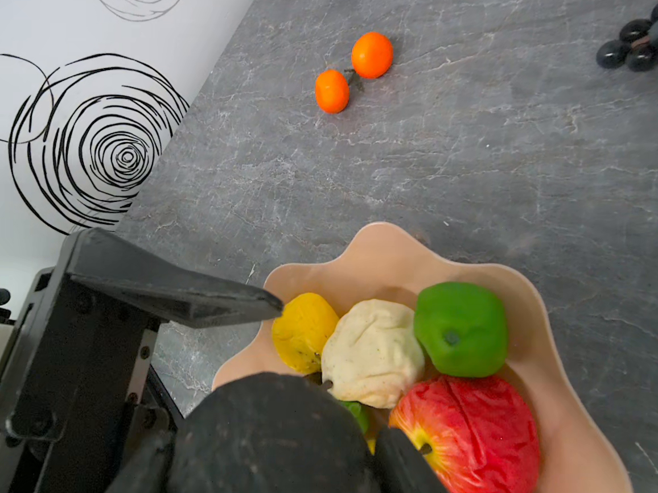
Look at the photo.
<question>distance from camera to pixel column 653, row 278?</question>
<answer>26.4 centimetres</answer>
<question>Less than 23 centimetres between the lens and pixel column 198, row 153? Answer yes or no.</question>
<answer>no</answer>
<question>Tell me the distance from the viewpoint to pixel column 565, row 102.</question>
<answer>32.6 centimetres</answer>
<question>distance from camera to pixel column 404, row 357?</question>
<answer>24.3 centimetres</answer>
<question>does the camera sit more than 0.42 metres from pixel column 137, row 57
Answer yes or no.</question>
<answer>yes</answer>
